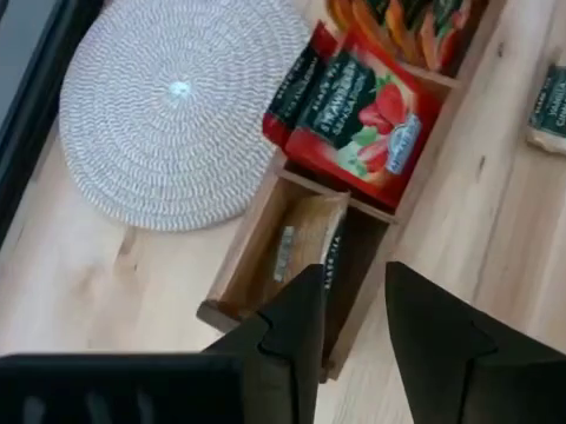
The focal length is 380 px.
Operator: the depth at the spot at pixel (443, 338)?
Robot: Looks like 6.4 centimetres.
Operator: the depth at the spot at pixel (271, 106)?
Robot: Looks like 18.9 centimetres.
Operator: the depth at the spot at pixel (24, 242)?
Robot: Looks like 29.9 centimetres.
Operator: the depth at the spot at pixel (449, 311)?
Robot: Looks like 7.0 centimetres.
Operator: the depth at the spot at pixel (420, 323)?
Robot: Looks like 7.4 centimetres.
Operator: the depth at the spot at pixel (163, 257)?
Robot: Looks like 26.7 centimetres.
